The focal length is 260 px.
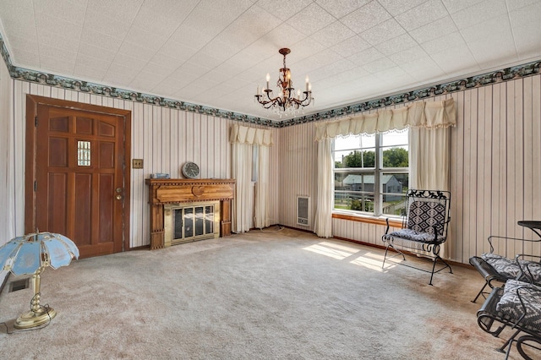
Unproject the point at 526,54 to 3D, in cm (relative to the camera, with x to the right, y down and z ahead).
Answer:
(295, -145, 296)

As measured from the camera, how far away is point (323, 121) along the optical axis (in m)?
5.56

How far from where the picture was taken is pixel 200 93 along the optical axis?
454 centimetres

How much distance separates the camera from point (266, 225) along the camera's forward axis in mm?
6281

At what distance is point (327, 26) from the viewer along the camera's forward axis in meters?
2.47

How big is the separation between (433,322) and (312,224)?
3571 millimetres

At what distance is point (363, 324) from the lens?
7.23ft

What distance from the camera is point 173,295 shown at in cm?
271

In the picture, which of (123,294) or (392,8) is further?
(123,294)

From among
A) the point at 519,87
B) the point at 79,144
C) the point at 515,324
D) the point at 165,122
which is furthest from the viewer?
the point at 165,122

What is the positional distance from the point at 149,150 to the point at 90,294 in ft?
8.43

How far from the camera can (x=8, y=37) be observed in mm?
2713

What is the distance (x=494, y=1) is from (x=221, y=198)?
4640mm

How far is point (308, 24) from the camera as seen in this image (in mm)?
2441

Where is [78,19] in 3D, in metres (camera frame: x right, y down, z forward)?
(-1.80, -1.50, 2.40)

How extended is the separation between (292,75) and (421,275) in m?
3.20

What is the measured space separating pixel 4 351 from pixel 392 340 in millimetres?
2833

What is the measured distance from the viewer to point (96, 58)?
10.5ft

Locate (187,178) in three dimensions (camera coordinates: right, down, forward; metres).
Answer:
(-1.58, -0.02, 4.89)

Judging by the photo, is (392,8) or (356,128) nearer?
(392,8)

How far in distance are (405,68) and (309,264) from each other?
117 inches

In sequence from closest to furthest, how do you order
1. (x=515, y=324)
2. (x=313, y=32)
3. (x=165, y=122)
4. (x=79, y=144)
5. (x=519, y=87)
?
(x=515, y=324) < (x=313, y=32) < (x=519, y=87) < (x=79, y=144) < (x=165, y=122)

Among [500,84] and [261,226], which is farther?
[261,226]
